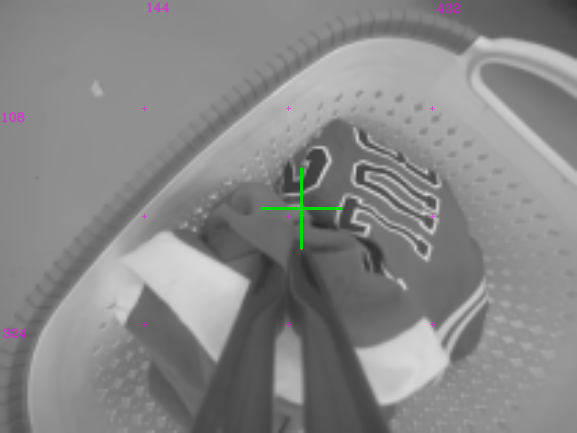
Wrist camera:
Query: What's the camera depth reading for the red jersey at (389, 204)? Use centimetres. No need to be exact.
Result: 16
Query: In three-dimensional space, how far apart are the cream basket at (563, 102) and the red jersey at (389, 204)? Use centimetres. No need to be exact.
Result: 31
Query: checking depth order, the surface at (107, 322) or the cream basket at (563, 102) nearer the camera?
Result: surface at (107, 322)
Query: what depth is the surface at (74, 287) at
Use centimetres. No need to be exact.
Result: 13
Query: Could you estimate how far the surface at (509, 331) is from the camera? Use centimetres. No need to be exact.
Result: 18
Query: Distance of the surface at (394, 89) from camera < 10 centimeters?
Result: no
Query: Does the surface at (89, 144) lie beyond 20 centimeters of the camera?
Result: yes
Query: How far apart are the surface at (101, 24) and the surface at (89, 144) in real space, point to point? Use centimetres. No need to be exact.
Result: 14
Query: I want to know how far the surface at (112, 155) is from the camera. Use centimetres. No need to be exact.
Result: 29
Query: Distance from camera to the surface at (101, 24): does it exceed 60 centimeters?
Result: no
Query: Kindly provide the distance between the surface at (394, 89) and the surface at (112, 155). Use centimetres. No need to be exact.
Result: 27
